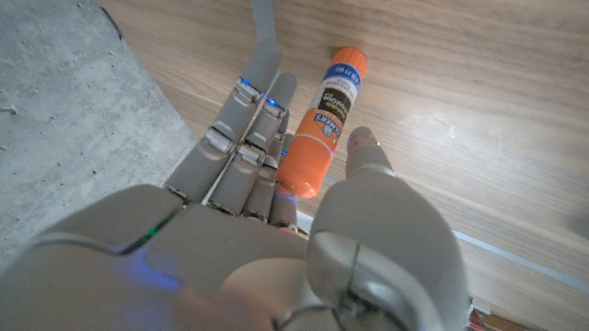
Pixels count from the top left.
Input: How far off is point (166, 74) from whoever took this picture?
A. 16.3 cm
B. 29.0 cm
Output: B.
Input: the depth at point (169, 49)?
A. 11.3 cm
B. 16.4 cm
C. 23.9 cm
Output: C.
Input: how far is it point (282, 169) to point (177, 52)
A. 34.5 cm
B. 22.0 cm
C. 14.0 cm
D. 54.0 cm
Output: B.
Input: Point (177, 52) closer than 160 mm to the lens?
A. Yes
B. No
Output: B.
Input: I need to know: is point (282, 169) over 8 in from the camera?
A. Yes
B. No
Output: B.
